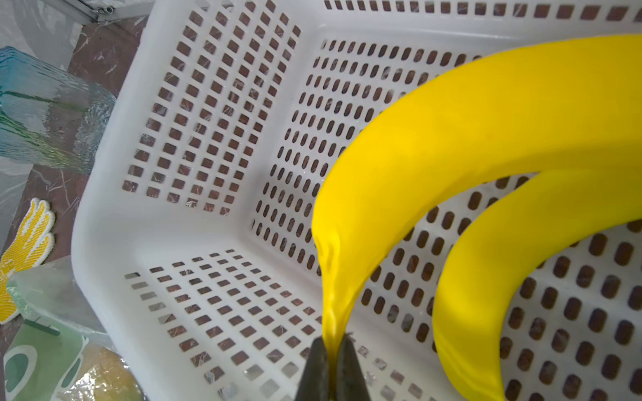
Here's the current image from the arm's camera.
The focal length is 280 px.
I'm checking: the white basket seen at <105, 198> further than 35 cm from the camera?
No
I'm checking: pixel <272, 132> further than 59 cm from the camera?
No
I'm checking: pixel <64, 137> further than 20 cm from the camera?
Yes
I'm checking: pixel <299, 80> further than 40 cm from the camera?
No
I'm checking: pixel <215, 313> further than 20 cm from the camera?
No
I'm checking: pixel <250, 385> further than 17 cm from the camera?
No
